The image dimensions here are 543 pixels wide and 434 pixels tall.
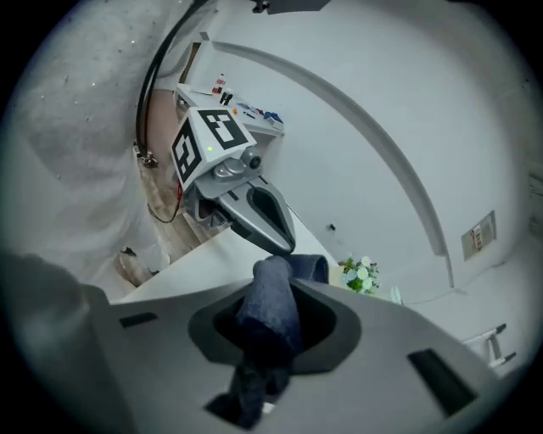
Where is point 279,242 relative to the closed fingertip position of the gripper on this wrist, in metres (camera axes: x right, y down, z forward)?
(0.012, -0.023, 0.034)

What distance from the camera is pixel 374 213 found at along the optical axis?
1199 millimetres

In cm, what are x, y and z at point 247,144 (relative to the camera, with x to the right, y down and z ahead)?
(-3.4, -8.8, 14.4)

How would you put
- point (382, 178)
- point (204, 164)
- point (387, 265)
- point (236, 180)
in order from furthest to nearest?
point (387, 265) → point (382, 178) → point (236, 180) → point (204, 164)

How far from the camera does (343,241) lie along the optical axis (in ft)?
4.990

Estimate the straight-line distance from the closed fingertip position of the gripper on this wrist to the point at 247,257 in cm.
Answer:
26.4

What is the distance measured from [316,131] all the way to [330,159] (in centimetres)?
35.0

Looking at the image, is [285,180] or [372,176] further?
[285,180]

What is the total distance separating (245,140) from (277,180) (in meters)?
1.670

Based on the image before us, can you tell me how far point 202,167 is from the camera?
0.100 m

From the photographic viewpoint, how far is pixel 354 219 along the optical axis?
1358 millimetres

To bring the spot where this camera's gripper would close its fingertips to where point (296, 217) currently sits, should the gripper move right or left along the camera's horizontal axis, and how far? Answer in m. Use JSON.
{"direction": "right", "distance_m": 0.106}

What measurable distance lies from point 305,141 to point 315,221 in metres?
1.012

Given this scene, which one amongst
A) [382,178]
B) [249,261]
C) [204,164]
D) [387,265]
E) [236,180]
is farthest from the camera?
[387,265]

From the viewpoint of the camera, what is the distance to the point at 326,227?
1597 millimetres

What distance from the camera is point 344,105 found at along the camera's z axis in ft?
3.152

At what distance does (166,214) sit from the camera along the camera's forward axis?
95.9 centimetres

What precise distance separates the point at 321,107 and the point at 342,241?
1603 millimetres

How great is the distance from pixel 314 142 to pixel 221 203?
151.3 centimetres

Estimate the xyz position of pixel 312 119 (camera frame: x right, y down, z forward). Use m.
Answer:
(0.421, -1.077, 1.197)

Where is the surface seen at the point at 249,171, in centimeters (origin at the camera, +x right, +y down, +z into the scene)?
(-3.1, -5.5, 15.3)

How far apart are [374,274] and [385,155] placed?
122.6 cm

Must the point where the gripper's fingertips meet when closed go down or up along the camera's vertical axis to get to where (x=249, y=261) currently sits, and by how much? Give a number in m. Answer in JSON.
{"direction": "down", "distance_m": 0.077}

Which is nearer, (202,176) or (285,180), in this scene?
(202,176)

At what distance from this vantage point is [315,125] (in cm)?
121.2

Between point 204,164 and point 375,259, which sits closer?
point 204,164

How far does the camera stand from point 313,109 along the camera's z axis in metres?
1.146
